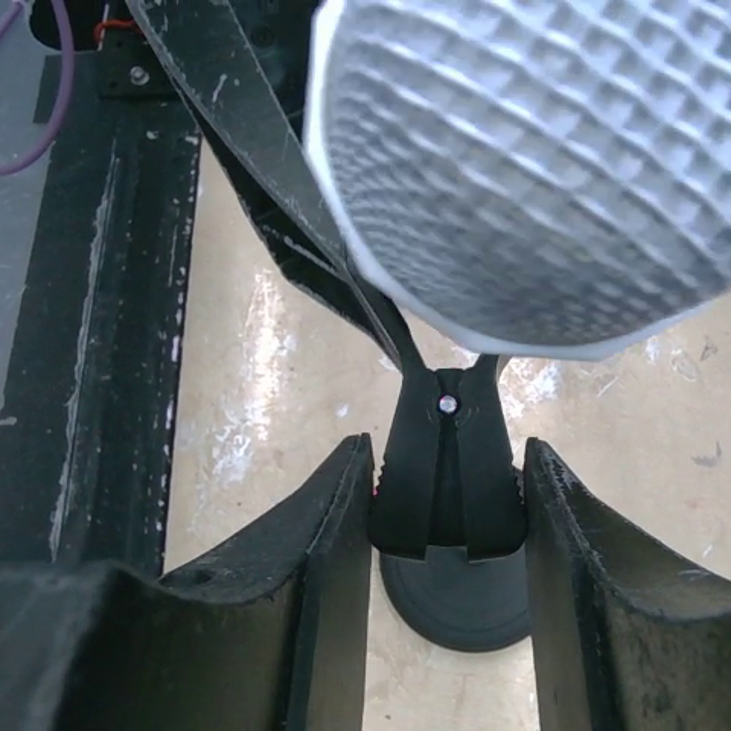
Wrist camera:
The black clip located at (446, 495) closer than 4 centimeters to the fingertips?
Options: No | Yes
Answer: Yes
